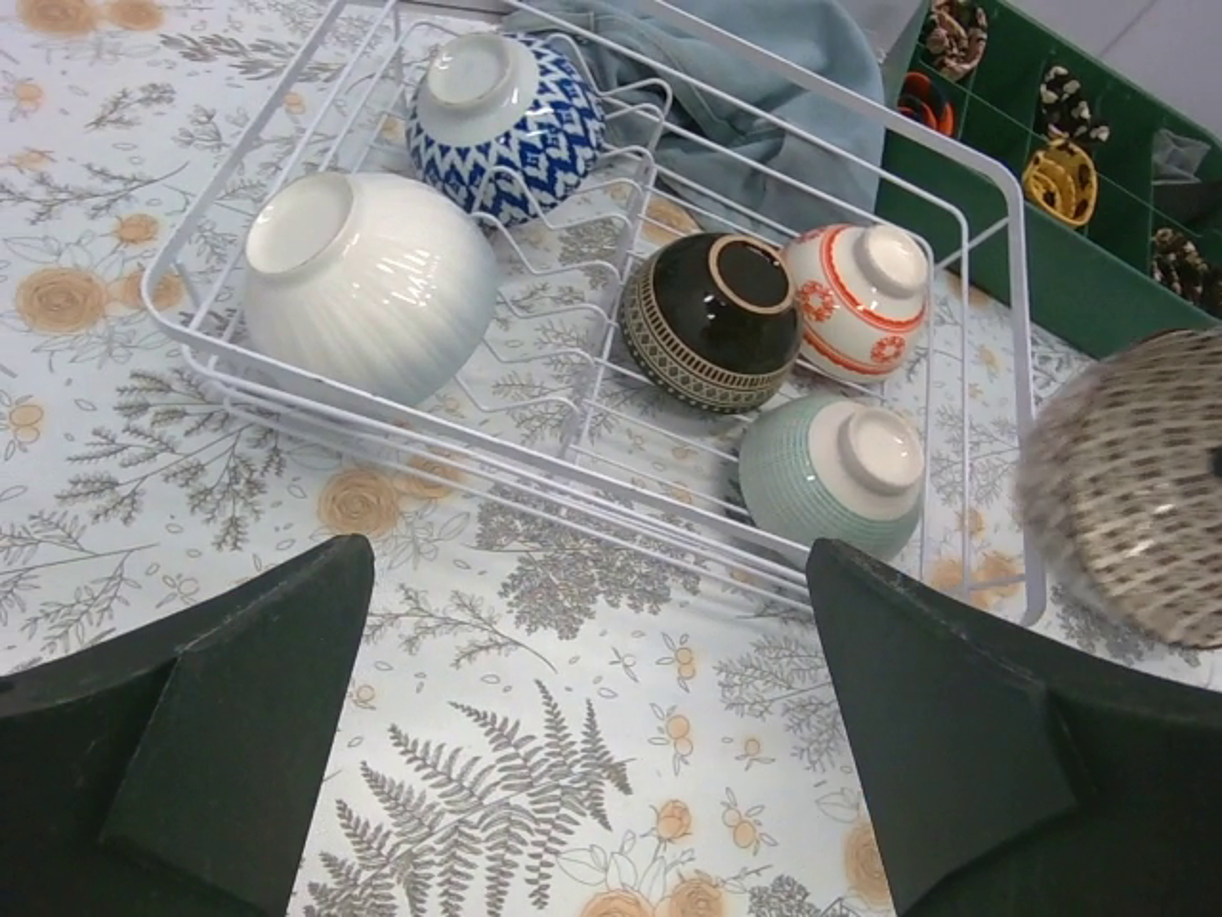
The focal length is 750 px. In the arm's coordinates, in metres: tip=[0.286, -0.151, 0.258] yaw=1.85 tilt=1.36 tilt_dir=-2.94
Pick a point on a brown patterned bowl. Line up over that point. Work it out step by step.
Brown patterned bowl: pixel (1121, 453)
Where the gripper would land: (429, 720)
Error right in the image ≈ 0.207 m
Error up in the image ≈ 0.072 m
Image right, in the arm's axes = (cos(yaw), sin(yaw)) = (cos(1.85), sin(1.85)) = (-0.276, 0.961)
Image up, in the arm's axes = (-sin(yaw), cos(yaw)) = (-0.961, -0.276)
Move = error right · image right + error up · image up = 0.207 · (-0.276, 0.961) + 0.072 · (-0.961, -0.276) = (-0.126, 0.179) m
Goal = tip + move = (0.286, -0.151) + (-0.126, 0.179) = (0.160, 0.028) m
Distance to move = √((-0.126)² + 0.179²) = 0.219 m
Lined up before moving (within 0.02 m)? 0.219 ≥ 0.02, so no
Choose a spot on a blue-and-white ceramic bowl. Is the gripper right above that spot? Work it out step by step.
Blue-and-white ceramic bowl: pixel (503, 100)
Where the gripper would land: (429, 720)
Error right in the image ≈ -0.008 m, ignoring height (the point only appears right of the landing spot because of the viewpoint)
Error up in the image ≈ 0.283 m
Image right, in the arm's axes = (cos(yaw), sin(yaw)) = (cos(1.85), sin(1.85)) = (-0.276, 0.961)
Image up, in the arm's axes = (-sin(yaw), cos(yaw)) = (-0.961, -0.276)
Move = error right · image right + error up · image up = -0.008 · (-0.276, 0.961) + 0.283 · (-0.961, -0.276) = (-0.270, -0.086) m
Goal = tip + move = (0.286, -0.151) + (-0.270, -0.086) = (0.016, -0.237) m
Distance to move = √((-0.270)² + (-0.086)²) = 0.283 m
Lined up (within 0.02 m)? 0.283 ≥ 0.02, so no
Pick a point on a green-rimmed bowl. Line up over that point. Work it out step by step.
Green-rimmed bowl: pixel (829, 467)
Where the gripper would land: (429, 720)
Error right in the image ≈ 0.182 m
Error up in the image ≈ 0.125 m
Image right, in the arm's axes = (cos(yaw), sin(yaw)) = (cos(1.85), sin(1.85)) = (-0.276, 0.961)
Image up, in the arm's axes = (-sin(yaw), cos(yaw)) = (-0.961, -0.276)
Move = error right · image right + error up · image up = 0.182 · (-0.276, 0.961) + 0.125 · (-0.961, -0.276) = (-0.170, 0.140) m
Goal = tip + move = (0.286, -0.151) + (-0.170, 0.140) = (0.116, -0.011) m
Distance to move = √((-0.170)² + 0.140²) = 0.220 m
Lined up before moving (within 0.02 m)? 0.220 ≥ 0.02, so no
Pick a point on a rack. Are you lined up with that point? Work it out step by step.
Rack: pixel (554, 428)
Where the gripper would land: (429, 720)
Error right in the image ≈ 0.054 m
Error up in the image ≈ 0.162 m
Image right, in the arm's axes = (cos(yaw), sin(yaw)) = (cos(1.85), sin(1.85)) = (-0.276, 0.961)
Image up, in the arm's axes = (-sin(yaw), cos(yaw)) = (-0.961, -0.276)
Move = error right · image right + error up · image up = 0.054 · (-0.276, 0.961) + 0.162 · (-0.961, -0.276) = (-0.171, 0.007) m
Goal = tip + move = (0.286, -0.151) + (-0.171, 0.007) = (0.115, -0.144) m
Distance to move = √((-0.171)² + 0.007²) = 0.171 m
Lined up (within 0.02 m)? 0.171 ≥ 0.02, so no
